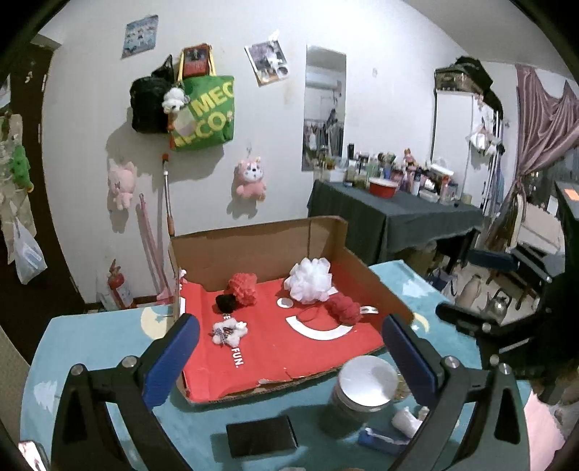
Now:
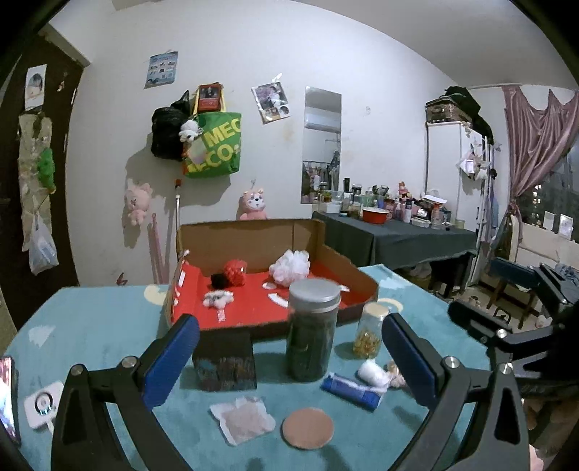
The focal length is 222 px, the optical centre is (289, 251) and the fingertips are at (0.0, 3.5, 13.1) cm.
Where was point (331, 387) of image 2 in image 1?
[368, 442]
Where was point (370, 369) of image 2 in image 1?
[403, 418]
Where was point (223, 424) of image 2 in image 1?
out of view
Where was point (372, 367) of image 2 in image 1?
[406, 415]
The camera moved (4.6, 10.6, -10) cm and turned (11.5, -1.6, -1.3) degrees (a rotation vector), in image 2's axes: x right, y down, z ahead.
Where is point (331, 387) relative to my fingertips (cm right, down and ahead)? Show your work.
In image 1: (368, 442)
Lens distortion: too large to triangulate
Depth by eye ≈ 23.1 cm
Right of the camera ≈ 5.1 cm
Down from the camera ≈ 16.5 cm
From the fingertips = (right, down, depth) - fingertips = (5.1, 16.5, 23.1) - (0.0, 3.5, 13.1) = (5.1, 13.0, 10.0) cm
Is that point where the fingertips would close? no
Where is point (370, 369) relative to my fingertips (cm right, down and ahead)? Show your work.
In image 1: (403, 418)
Lens distortion: too large to triangulate
Depth by eye ≈ 24.8 cm
Right of the camera ≈ 10.5 cm
Down from the camera ≈ 15.4 cm
From the fingertips = (right, down, depth) - fingertips = (10.5, 15.4, 24.8) - (0.0, 3.5, 13.1) = (10.5, 11.9, 11.7) cm
Is that point where the fingertips would close? no
